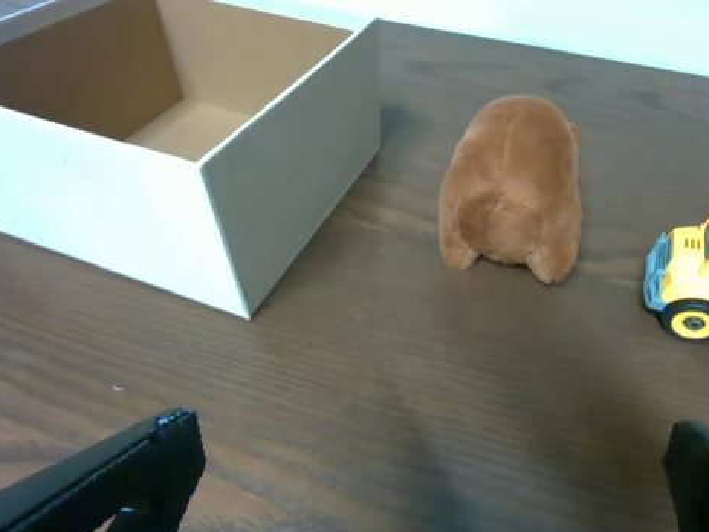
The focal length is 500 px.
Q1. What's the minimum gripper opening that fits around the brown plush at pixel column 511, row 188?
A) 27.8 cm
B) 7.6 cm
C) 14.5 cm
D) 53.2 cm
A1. B

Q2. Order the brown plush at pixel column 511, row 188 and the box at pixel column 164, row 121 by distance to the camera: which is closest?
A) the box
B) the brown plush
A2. B

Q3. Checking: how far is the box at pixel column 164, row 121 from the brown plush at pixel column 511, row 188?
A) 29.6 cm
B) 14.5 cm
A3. A

